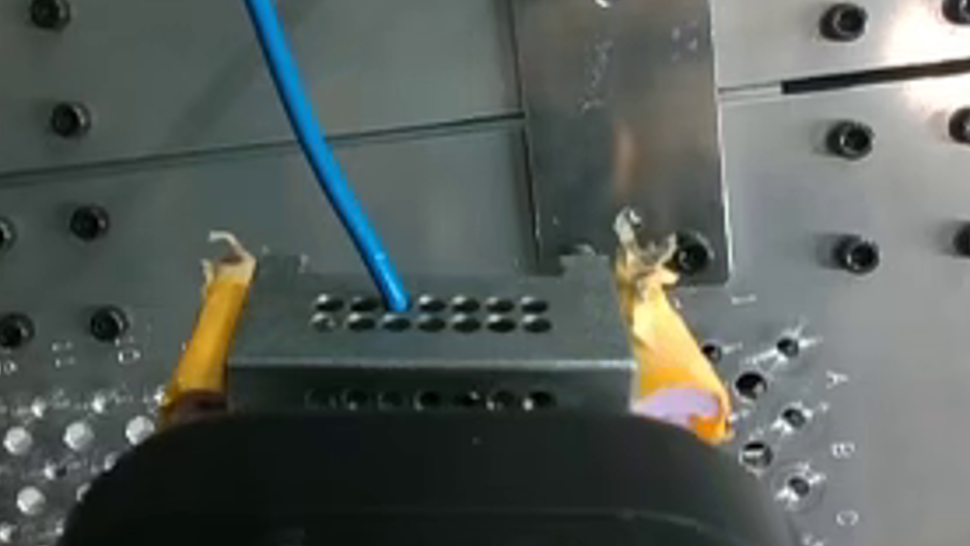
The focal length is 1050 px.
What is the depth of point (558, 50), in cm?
28.9
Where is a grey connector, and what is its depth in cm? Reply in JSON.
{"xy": [425, 365], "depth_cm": 10.6}
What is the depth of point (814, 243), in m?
0.298
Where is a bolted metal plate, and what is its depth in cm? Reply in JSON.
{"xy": [618, 92], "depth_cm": 28.9}
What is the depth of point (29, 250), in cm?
31.7
